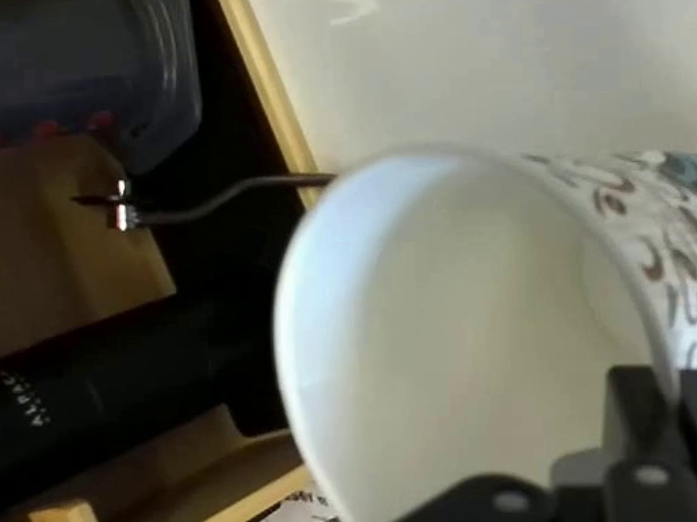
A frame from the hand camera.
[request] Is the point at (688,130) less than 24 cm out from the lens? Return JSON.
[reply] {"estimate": false}
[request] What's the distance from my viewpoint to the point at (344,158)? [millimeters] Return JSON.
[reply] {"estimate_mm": 409}
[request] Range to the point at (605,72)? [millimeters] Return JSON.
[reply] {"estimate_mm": 319}
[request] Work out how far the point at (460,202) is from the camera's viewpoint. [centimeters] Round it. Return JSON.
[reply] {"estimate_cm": 20}
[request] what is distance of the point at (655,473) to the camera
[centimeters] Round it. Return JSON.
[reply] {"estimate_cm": 12}
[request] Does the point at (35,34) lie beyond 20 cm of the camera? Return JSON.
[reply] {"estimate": true}
